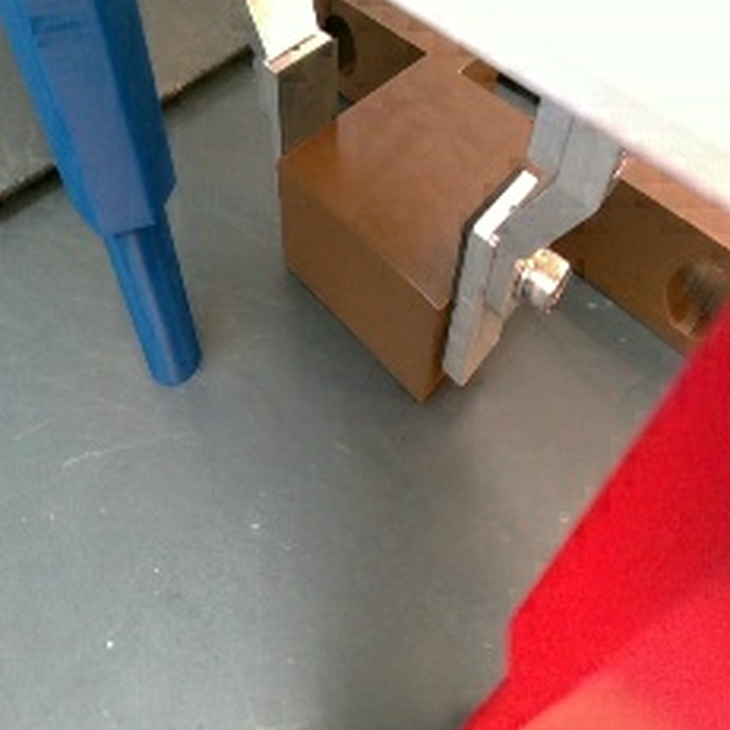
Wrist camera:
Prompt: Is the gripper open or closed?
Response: Closed around a brown block

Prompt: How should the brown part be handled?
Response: Keep a firm grip on its opposite flat sides and lift it straight up, clear of nearby objects.

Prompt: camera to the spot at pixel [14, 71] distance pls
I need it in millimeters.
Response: 165

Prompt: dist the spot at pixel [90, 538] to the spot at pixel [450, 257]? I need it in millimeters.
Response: 110

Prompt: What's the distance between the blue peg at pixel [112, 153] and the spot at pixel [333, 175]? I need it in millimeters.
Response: 80

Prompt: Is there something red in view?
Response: Yes, at the lower right

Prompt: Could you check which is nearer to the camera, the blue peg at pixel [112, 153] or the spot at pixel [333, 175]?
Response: blue peg at pixel [112, 153]

